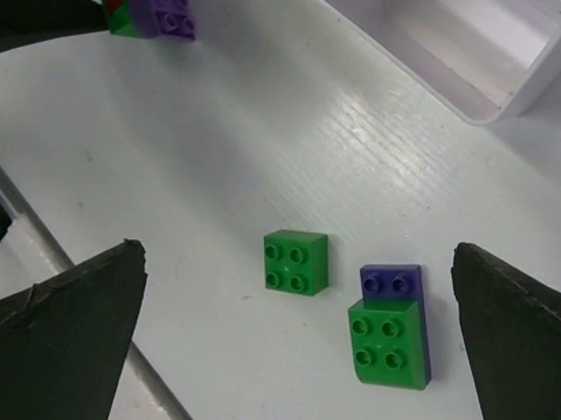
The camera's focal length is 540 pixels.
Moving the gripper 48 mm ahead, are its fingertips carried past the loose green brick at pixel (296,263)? no
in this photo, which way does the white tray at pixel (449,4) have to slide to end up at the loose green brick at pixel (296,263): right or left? left
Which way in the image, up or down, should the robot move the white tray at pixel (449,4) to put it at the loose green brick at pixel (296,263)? down
